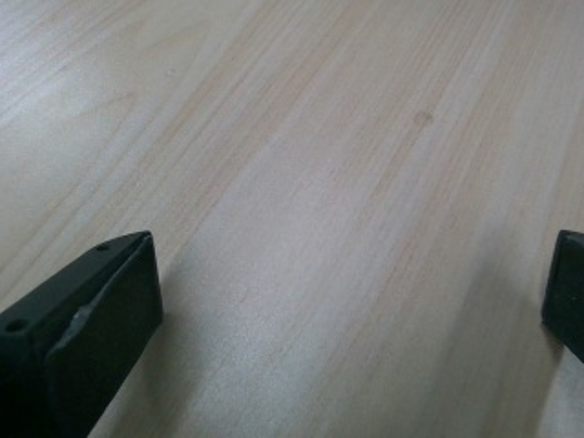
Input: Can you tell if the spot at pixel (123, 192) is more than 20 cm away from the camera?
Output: No
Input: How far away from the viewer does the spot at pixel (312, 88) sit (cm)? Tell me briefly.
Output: About 13.3 cm.
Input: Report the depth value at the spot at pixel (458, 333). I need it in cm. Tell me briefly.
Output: 9.6 cm from the camera.
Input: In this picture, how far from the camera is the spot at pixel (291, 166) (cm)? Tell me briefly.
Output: Looks like 11.9 cm.
